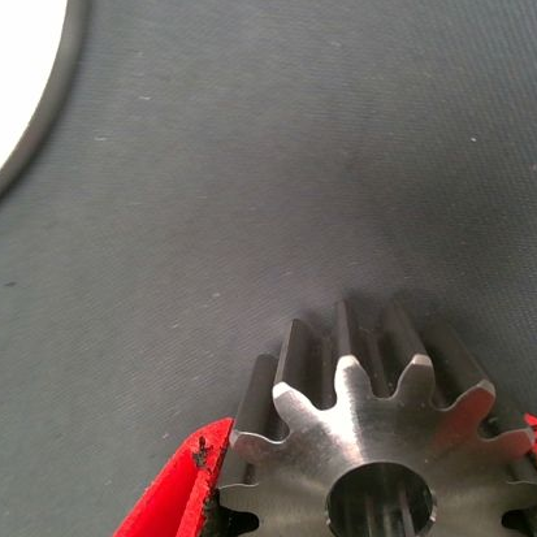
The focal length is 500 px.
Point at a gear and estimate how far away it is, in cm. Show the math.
Pixel: (380, 489)
Edges: (226, 461), (528, 461)
Apparent span = 528 - 226 = 302 px
Real span ≈ 4.7 cm
Distance from the camera = focal length · real span / apparent span = 500 · 4.7 / 302 = 7.8 cm
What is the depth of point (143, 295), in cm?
10.5
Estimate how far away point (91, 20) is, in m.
0.089
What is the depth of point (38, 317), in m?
0.106
